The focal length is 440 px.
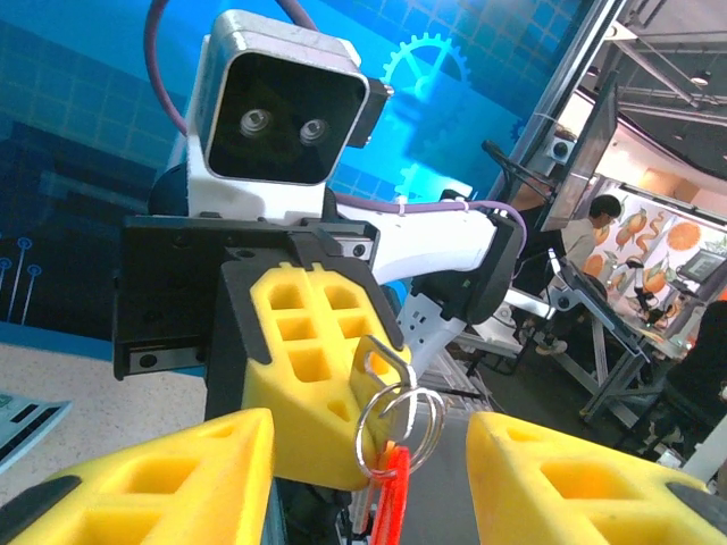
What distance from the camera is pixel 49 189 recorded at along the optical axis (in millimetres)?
602

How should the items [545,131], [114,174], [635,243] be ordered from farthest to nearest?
[635,243] → [545,131] → [114,174]

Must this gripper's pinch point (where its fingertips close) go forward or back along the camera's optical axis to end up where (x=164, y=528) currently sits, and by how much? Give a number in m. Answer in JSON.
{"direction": "back", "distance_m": 0.040}

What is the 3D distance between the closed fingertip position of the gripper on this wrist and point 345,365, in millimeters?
30

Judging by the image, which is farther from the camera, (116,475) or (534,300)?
(534,300)

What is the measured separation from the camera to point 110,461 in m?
0.068

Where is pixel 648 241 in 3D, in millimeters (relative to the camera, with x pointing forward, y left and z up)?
(3992, -2593, 279)

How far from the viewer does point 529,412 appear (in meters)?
2.932

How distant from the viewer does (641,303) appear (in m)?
3.866

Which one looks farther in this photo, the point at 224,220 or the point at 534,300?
the point at 534,300

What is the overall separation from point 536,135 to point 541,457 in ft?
2.533

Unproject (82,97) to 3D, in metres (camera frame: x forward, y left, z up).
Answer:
(0.566, 0.364, 0.226)

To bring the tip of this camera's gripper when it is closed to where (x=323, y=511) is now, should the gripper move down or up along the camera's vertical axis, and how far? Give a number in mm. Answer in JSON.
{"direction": "down", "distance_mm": 254}

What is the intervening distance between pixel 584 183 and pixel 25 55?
32.62 inches

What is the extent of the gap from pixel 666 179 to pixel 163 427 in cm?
546.6

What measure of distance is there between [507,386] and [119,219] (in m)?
3.019

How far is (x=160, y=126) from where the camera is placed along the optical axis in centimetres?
60.7

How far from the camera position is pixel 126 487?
0.065m

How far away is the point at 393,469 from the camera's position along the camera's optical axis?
0.102 m

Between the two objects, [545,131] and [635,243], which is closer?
[545,131]

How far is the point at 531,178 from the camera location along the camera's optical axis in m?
0.599

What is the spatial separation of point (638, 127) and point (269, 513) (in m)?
5.519

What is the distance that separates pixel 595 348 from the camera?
3.447m

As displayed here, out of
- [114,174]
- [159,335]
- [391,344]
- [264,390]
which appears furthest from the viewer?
[114,174]

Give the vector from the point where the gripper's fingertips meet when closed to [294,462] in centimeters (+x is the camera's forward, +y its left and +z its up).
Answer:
(2.0, 1.9, -1.5)

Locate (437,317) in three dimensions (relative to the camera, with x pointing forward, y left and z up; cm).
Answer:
(47.8, -8.0, -4.9)

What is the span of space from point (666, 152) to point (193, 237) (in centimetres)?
567.6
